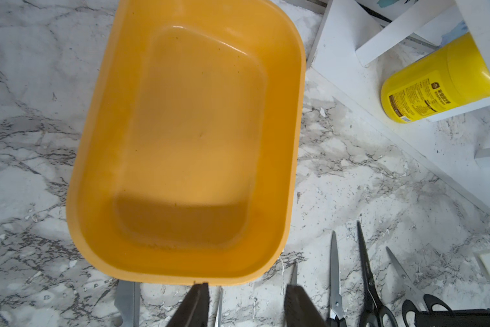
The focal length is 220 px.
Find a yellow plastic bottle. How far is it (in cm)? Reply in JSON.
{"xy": [448, 80], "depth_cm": 25.1}
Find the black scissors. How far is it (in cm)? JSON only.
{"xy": [373, 314], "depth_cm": 29.1}
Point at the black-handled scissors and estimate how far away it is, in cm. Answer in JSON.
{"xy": [337, 322], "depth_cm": 27.5}
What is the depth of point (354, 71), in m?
0.325
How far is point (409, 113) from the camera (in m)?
0.310
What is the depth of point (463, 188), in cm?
40.5
